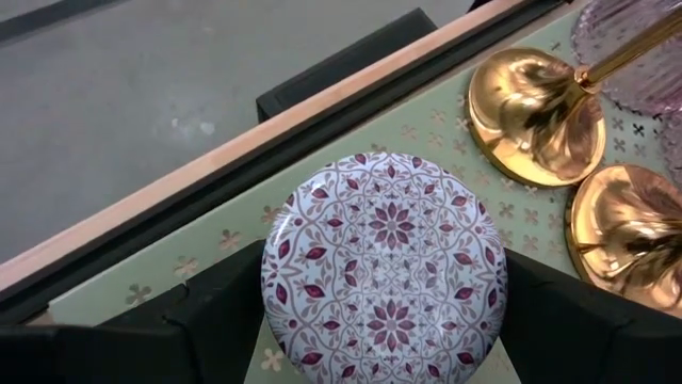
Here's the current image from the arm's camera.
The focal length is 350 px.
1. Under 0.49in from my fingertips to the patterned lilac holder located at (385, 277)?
no
